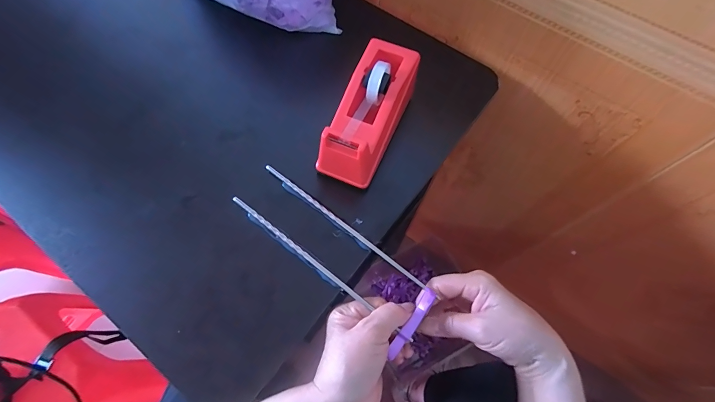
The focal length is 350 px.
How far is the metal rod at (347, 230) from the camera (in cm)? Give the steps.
Opposite edges: (264, 166), (424, 286)
True size ~ 20.6 cm
Size in the image = sqrt((424 - 264)**2 + (286 - 166)**2) = 200 px
Distance from the camera = focal length * true size / size in the image = 350 * 20.6 / 200 = 36.1 cm
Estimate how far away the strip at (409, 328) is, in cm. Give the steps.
Opposite edges: (432, 290), (388, 360)
True size ~ 7.5 cm
Size in the image = sqrt((432 - 388)**2 + (360 - 290)**2) = 83 px
Distance from the camera = focal length * true size / size in the image = 350 * 7.5 / 83 = 31.6 cm
